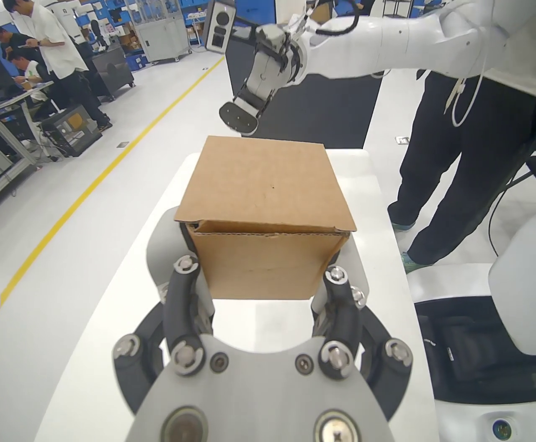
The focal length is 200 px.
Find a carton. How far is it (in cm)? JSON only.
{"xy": [263, 209], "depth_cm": 9.3}
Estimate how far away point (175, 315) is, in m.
0.069
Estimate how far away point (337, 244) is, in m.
0.094
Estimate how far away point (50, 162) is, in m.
2.208
